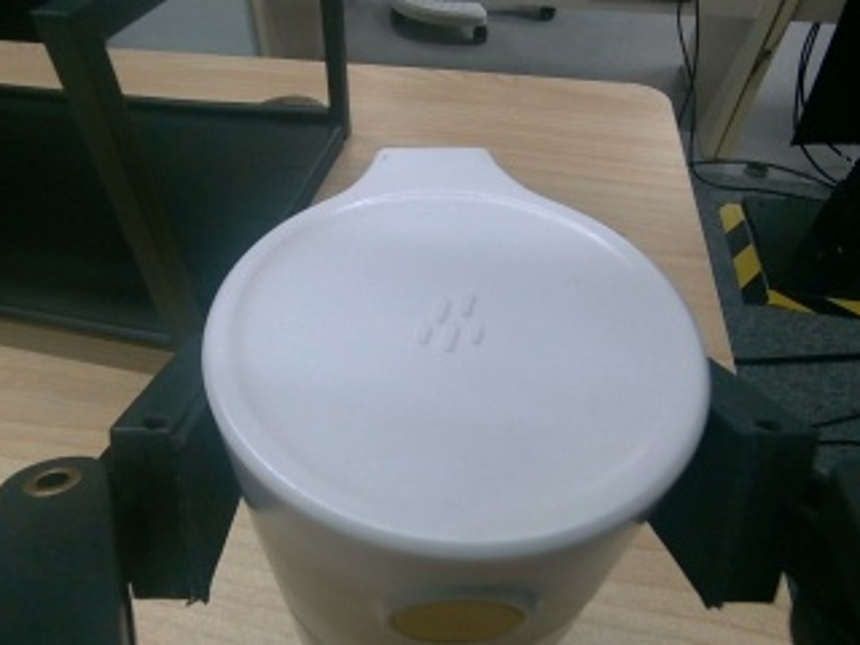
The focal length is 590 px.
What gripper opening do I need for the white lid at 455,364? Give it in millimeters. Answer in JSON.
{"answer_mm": 57}
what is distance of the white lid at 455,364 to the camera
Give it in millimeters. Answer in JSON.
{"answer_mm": 66}
